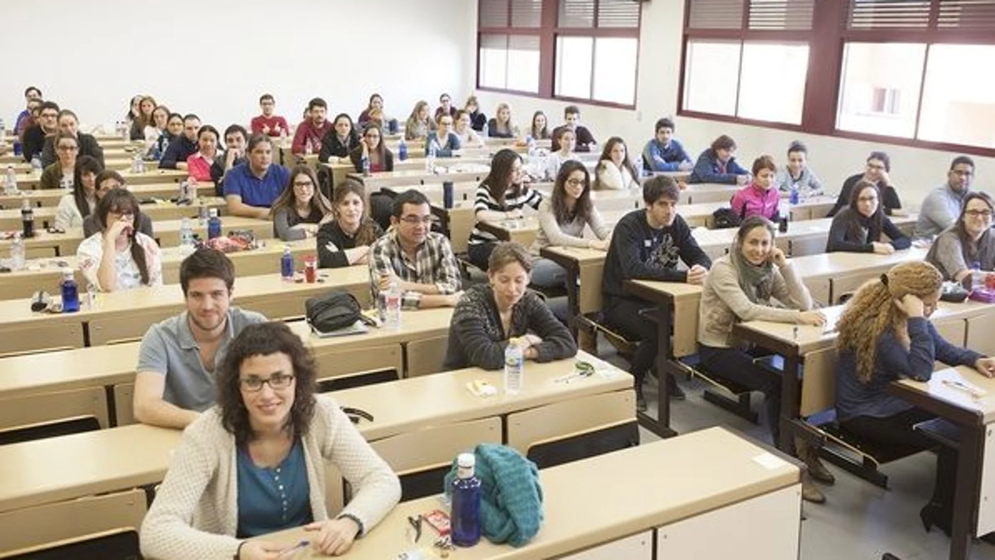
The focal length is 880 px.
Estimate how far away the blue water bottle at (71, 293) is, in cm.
403.5
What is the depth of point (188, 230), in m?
5.633
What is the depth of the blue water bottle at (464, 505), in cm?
221.1
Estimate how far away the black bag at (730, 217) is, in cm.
702.0
